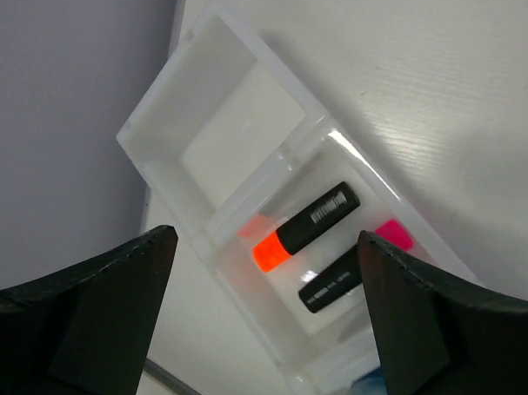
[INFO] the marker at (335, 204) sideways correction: 50 mm to the right
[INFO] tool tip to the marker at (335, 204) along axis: 87 mm
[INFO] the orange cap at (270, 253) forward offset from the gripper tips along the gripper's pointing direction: 71 mm
